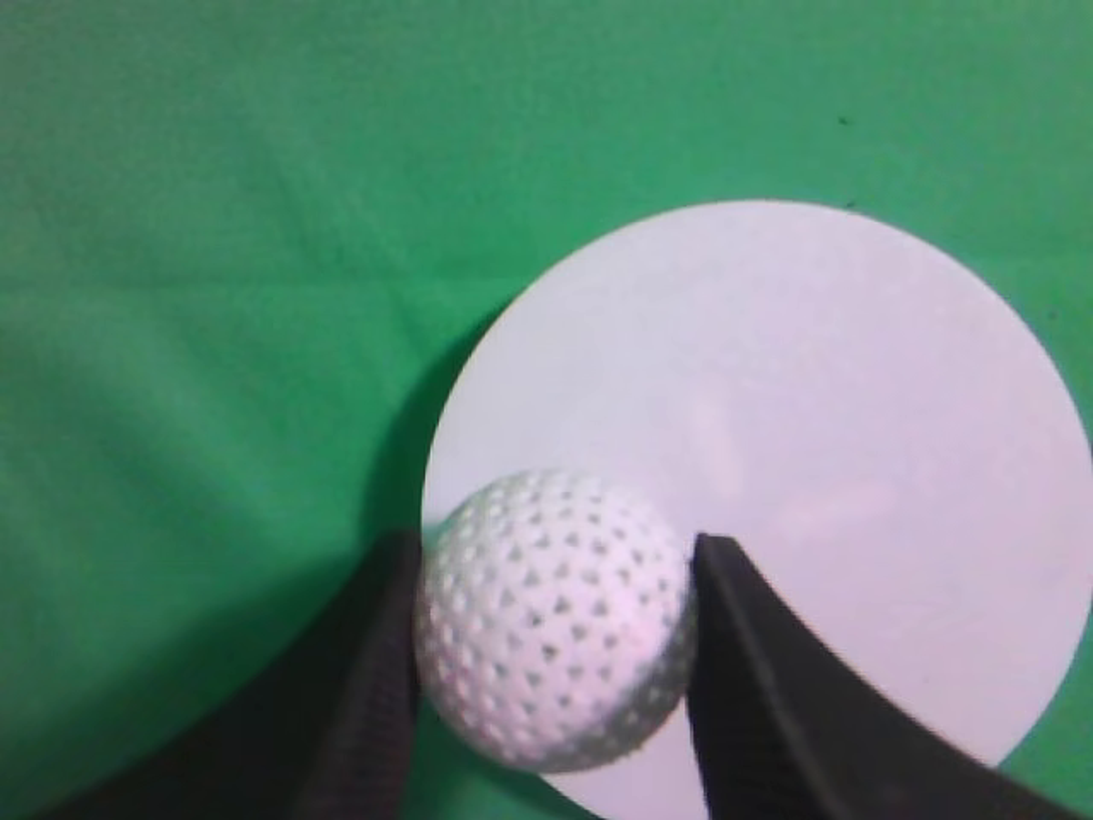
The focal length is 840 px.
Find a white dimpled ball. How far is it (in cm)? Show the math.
Pixel: (555, 620)
Endpoints: (555, 470), (555, 773)
Size in pixels = 773 - 470 = 303 px
Actual size ~ 3.7 cm
Depth = focal length * actual size / size in pixels = 840 * 3.7 / 303 = 10.3 cm
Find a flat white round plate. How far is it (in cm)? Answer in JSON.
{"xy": [803, 445], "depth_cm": 15.6}
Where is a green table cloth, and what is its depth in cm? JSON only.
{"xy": [207, 308], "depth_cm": 19.5}
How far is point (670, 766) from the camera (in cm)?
16.3
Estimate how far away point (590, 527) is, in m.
0.105
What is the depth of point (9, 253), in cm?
20.7
